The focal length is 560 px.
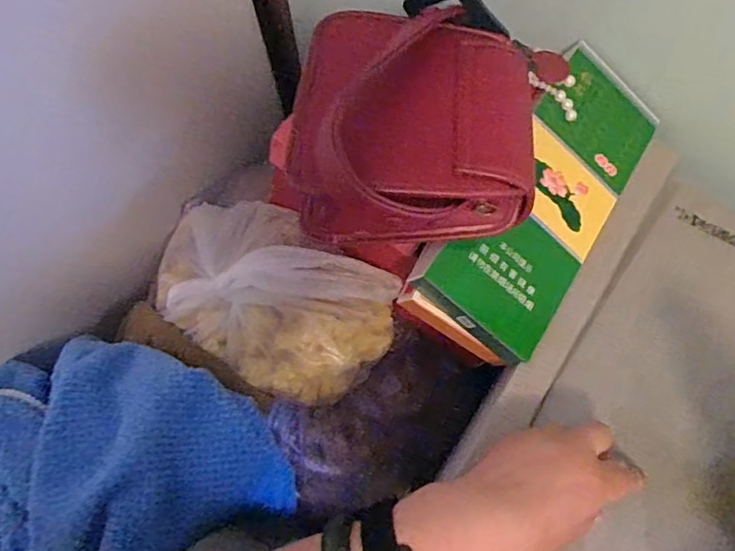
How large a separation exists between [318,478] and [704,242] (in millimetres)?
456

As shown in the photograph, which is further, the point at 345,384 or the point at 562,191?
the point at 345,384

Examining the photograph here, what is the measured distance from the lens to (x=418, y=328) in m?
0.627

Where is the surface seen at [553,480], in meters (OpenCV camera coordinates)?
(0.118, 0.130, 0.347)

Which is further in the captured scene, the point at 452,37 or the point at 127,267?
the point at 127,267

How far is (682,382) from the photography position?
0.440 m

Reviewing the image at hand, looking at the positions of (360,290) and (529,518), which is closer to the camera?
(529,518)

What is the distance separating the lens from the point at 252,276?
1.814 ft

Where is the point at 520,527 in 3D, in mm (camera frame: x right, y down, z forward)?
(94, 154, 333)

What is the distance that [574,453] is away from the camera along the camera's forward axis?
36.5 cm

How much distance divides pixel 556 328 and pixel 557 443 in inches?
4.06

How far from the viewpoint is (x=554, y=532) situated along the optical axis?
33.5cm

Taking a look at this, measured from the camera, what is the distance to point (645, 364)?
17.62 inches

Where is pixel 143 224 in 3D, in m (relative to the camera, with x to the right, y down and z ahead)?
(-0.258, -0.058, 0.666)

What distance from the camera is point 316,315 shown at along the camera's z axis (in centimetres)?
55.1

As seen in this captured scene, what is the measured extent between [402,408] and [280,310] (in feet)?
0.630

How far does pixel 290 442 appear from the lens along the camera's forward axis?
1.955 ft

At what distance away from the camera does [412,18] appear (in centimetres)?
44.1

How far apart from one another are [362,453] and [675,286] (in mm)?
369

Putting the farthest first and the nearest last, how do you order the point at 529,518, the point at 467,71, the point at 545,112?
1. the point at 545,112
2. the point at 467,71
3. the point at 529,518

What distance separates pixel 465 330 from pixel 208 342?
25.8 cm

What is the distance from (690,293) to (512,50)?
0.260 meters

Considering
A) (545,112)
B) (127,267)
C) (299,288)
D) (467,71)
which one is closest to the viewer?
(467,71)
